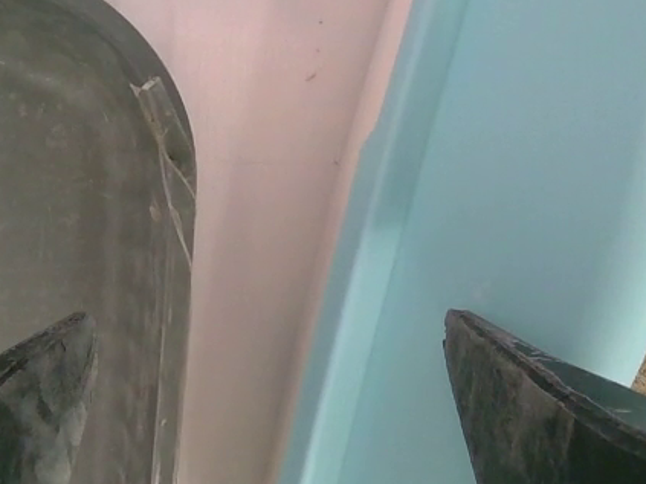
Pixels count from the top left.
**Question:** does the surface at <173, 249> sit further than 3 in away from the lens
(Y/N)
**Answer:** Y

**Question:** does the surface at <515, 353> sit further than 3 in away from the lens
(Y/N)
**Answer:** Y

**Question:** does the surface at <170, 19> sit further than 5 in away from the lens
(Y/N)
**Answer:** Y

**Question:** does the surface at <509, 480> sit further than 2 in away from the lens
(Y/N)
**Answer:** Y

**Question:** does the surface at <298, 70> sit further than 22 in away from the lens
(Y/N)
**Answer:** N

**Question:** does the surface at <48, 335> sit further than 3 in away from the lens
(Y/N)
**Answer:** Y

